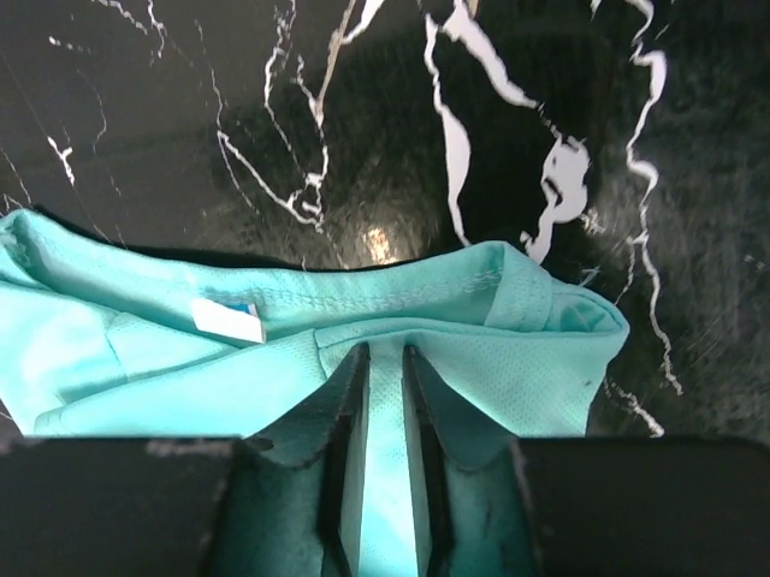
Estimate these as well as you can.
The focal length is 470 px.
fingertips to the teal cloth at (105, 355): 10.4 centimeters
